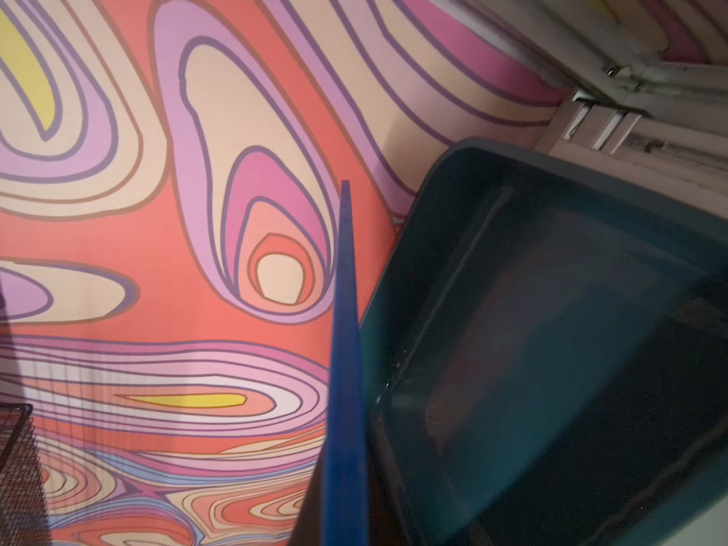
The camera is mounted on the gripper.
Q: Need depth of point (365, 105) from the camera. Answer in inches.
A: Looks like 10.2 in.
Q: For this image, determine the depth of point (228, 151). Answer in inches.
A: 9.9 in.
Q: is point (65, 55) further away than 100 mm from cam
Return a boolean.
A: true
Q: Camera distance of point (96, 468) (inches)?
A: Somewhere near 16.3 in.
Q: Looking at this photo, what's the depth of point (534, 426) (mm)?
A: Somewhere near 237 mm.
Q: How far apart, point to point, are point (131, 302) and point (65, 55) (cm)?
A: Best guess: 19.5 cm.
